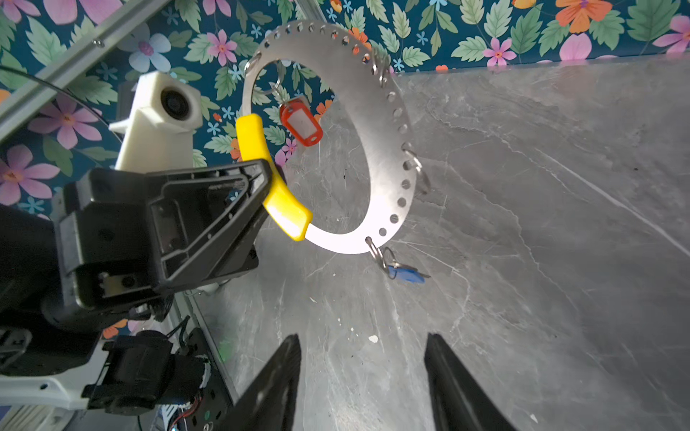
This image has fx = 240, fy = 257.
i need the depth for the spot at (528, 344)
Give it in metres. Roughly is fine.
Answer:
Its depth is about 0.25 metres.
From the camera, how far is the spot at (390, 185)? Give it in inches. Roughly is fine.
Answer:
Roughly 5 inches.
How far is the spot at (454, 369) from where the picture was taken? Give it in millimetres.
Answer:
76 millimetres, roughly.
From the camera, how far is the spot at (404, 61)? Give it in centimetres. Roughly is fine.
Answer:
Around 64 centimetres.
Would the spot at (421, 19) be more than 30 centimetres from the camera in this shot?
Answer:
yes
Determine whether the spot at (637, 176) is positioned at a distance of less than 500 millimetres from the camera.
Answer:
yes
